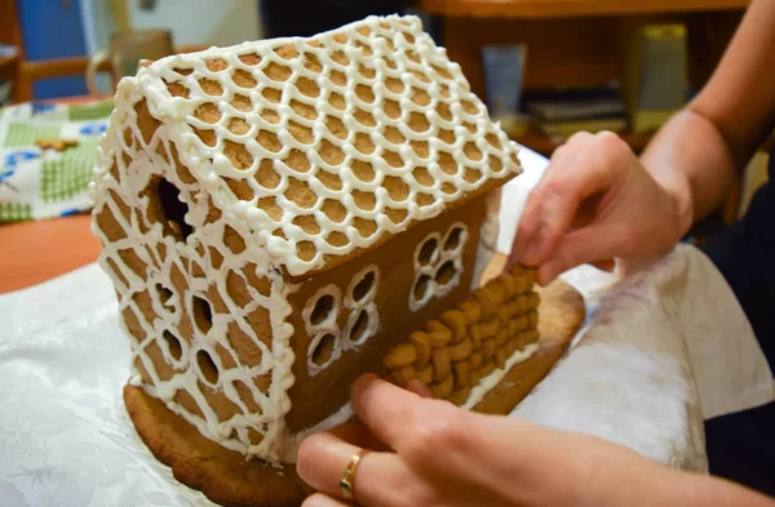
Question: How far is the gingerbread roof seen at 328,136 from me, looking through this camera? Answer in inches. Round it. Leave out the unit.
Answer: 19

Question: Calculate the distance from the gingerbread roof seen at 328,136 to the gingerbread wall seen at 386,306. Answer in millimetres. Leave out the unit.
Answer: 91

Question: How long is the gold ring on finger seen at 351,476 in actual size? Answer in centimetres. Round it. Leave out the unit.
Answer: 2

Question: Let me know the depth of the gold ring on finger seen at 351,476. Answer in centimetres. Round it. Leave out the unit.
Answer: 42

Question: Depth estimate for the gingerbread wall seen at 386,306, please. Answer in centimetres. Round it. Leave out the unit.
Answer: 52

